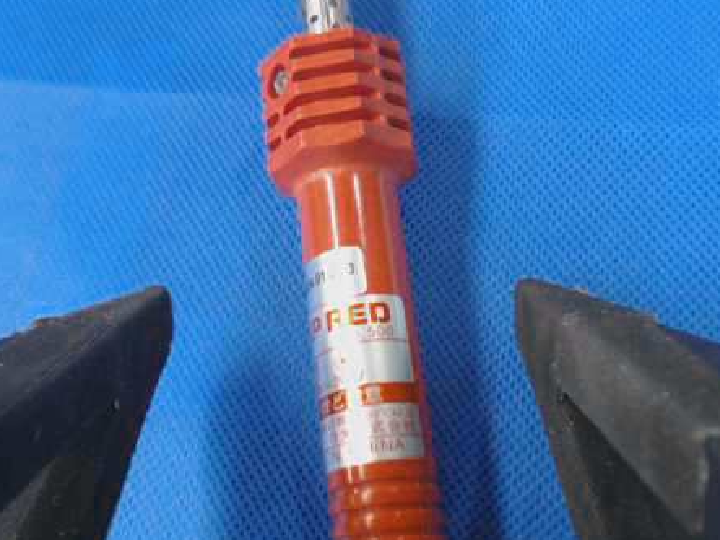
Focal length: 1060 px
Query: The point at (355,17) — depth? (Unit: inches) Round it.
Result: Roughly 8 in.
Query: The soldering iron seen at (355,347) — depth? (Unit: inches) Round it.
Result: Roughly 6 in.
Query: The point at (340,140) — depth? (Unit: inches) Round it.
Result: Roughly 6 in.
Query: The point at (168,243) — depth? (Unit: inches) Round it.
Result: Roughly 7 in.
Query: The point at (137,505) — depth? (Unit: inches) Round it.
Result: Roughly 7 in.
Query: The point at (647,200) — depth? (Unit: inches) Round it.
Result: Roughly 7 in.
